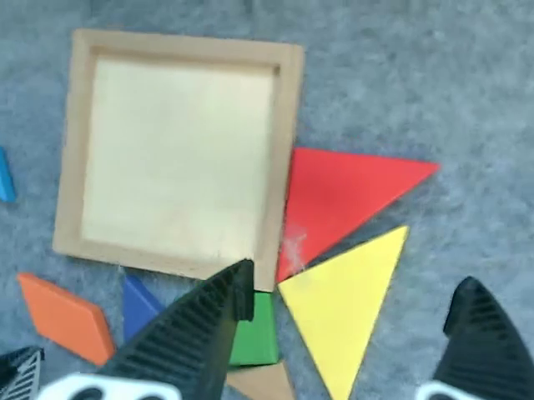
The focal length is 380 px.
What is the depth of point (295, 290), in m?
0.184
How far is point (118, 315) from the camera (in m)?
0.207
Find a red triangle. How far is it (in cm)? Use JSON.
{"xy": [342, 196], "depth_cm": 17.9}
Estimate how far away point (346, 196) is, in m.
0.178
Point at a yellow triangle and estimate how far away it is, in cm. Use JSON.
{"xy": [342, 309], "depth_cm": 18.0}
